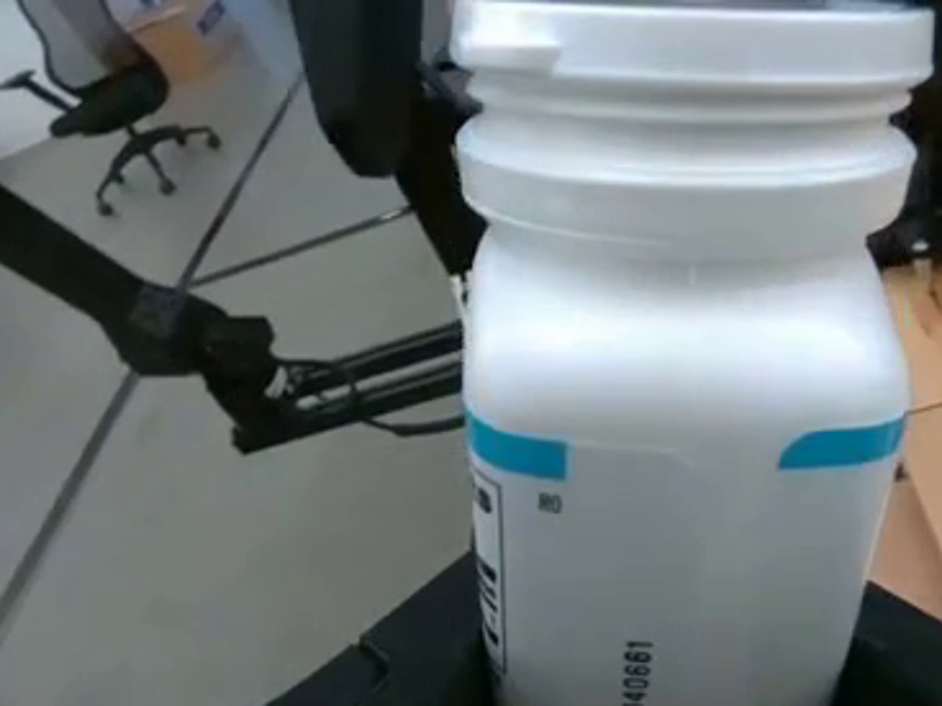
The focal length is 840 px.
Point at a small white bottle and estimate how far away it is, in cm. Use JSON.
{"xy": [686, 155], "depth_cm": 5.8}
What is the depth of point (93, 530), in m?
2.31
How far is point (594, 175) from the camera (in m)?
0.06
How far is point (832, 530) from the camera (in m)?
0.07
